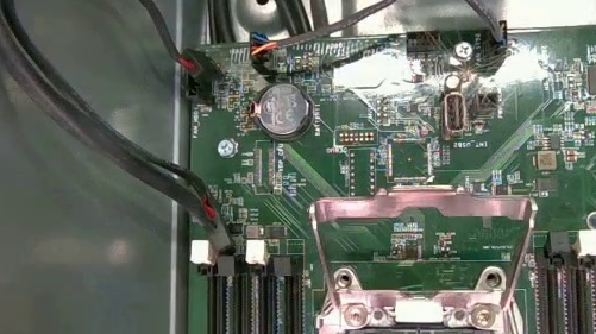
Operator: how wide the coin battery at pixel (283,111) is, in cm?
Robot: 2.3 cm
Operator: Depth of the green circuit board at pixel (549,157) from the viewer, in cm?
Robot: 17.6 cm
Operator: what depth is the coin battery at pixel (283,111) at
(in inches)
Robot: 7.2 in
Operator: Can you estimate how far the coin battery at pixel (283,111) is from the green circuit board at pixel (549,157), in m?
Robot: 0.102 m
